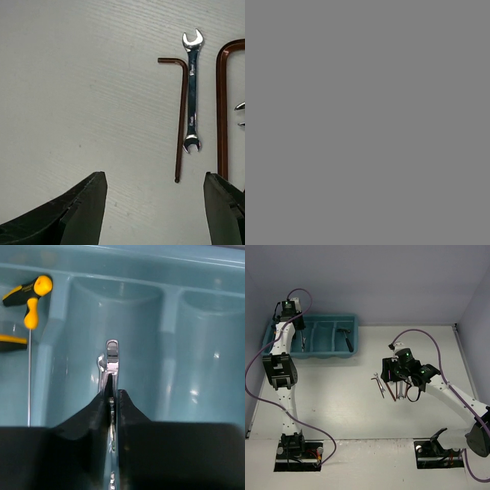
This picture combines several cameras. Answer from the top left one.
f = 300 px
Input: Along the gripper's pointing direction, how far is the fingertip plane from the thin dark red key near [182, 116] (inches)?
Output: 5.0 inches
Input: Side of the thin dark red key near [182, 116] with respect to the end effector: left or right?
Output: right
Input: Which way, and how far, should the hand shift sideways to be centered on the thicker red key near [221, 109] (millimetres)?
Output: right by 64 millimetres
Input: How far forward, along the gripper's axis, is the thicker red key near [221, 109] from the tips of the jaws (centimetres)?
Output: 12.2 centimetres
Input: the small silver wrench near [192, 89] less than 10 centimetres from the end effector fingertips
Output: no
